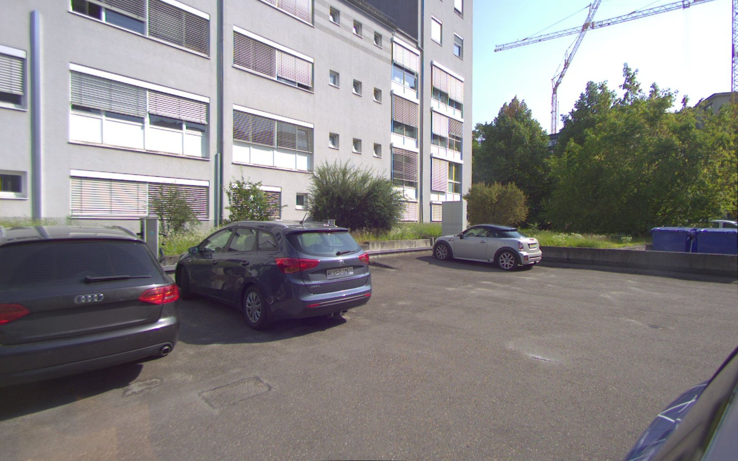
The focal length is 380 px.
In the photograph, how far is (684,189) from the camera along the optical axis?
17915mm

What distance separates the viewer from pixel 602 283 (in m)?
9.23

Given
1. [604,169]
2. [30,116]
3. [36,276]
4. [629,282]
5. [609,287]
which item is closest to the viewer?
[36,276]

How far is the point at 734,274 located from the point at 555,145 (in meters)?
29.8

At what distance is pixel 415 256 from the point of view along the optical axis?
13.8m

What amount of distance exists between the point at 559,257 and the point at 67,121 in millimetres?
16197

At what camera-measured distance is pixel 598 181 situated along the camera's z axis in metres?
20.0

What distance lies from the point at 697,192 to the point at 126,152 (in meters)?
24.0

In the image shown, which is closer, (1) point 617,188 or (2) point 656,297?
(2) point 656,297

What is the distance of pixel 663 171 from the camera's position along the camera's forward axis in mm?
18285

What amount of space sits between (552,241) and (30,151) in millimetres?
16697

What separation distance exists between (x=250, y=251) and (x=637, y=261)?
11.5m

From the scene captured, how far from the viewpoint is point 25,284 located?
9.69 ft

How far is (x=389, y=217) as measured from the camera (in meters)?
14.5

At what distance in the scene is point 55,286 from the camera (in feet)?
9.87

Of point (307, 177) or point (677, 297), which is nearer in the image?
point (677, 297)

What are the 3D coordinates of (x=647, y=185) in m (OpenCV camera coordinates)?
(13.35, -1.82, 17.95)

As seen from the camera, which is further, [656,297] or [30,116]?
[30,116]

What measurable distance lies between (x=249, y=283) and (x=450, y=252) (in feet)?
30.3

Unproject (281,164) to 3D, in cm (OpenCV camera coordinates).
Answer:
(-371, -266, 1720)

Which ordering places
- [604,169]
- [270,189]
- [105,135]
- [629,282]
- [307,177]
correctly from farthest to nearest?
[604,169], [307,177], [270,189], [105,135], [629,282]

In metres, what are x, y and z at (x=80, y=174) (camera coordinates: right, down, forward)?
(-8.64, -1.51, 11.64)

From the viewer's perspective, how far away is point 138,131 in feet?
42.4
